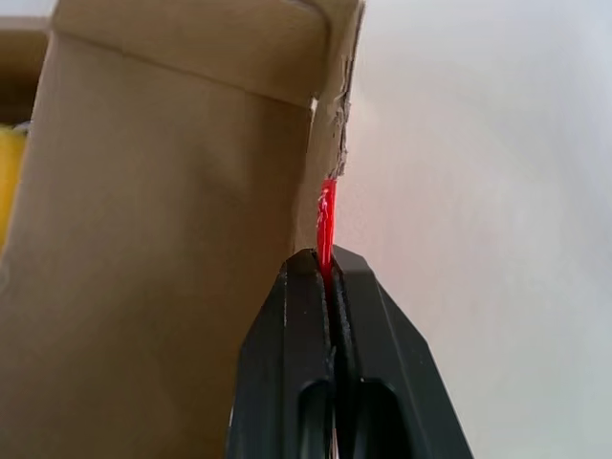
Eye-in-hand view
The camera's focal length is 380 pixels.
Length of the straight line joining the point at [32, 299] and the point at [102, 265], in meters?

~0.021 meters.

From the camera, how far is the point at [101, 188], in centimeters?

~12.2 centimeters.

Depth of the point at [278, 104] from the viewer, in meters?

~0.144 meters.

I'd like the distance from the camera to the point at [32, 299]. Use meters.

~0.111 meters.

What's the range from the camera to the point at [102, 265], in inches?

~4.6 inches.

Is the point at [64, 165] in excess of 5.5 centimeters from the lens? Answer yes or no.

Yes.

